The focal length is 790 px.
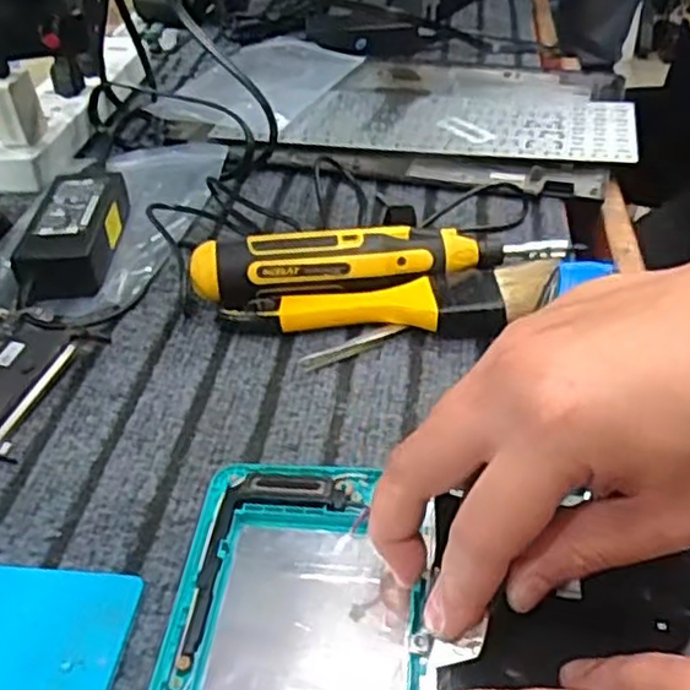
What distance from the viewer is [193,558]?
0.322 m

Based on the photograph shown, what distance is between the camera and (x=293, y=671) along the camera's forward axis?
284mm

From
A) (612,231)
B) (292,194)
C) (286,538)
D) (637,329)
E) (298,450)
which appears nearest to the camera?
(637,329)

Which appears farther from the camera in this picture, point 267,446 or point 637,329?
point 267,446

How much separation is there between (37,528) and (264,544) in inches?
3.98

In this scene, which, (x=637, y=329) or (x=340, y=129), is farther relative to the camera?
(x=340, y=129)

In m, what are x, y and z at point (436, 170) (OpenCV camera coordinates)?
(0.067, -0.127, 0.575)

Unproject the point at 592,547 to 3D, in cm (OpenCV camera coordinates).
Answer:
(8.2, 6.7, 26.4)

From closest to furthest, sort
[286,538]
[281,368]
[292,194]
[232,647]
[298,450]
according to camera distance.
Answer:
[232,647] → [286,538] → [298,450] → [281,368] → [292,194]

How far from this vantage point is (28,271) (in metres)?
0.457

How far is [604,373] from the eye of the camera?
0.242 m

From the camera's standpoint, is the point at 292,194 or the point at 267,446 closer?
the point at 267,446

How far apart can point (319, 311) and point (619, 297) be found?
18.7 centimetres

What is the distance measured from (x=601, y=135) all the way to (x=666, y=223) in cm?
49.1

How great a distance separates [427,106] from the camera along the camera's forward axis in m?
0.648

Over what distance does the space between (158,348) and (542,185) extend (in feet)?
0.949

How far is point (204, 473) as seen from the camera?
0.361m

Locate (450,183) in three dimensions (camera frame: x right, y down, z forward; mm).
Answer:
(76, -116, 566)

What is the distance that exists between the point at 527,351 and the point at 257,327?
205mm

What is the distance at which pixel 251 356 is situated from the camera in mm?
427

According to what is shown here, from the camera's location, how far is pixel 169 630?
0.299m

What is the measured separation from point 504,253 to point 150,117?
0.358 m

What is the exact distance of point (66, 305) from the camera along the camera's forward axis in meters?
0.465
